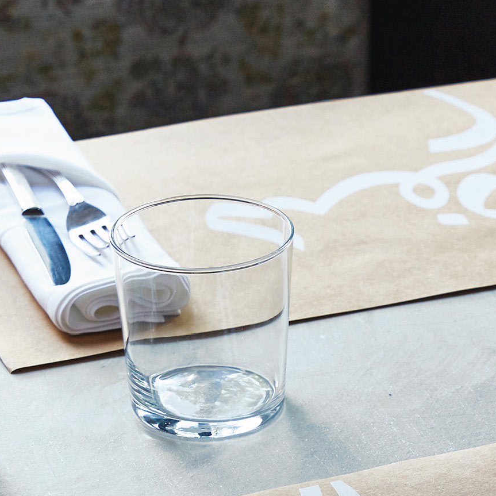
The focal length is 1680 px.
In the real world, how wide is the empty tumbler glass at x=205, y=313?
2.9 inches, roughly.
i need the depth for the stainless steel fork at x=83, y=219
Depth: 33.8 inches.
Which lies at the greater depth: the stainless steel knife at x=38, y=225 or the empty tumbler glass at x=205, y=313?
The farther one is the stainless steel knife.
